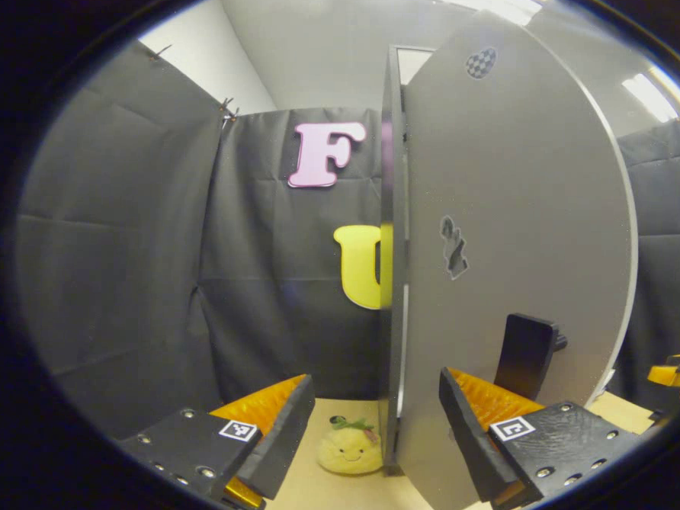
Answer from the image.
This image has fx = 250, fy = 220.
point (283, 327) depth value ... 90.2 centimeters
point (279, 237) depth from viewpoint ... 91.2 centimeters
farthest of point (405, 338) and point (180, 347) ... Point (180, 347)
point (331, 268) camera depth ... 89.9 centimeters
point (279, 237) to point (331, 268) dist ... 24.1 centimeters
point (298, 306) depth estimate ... 90.4 centimeters
line length point (298, 306) to point (405, 338) ... 64.9 centimeters
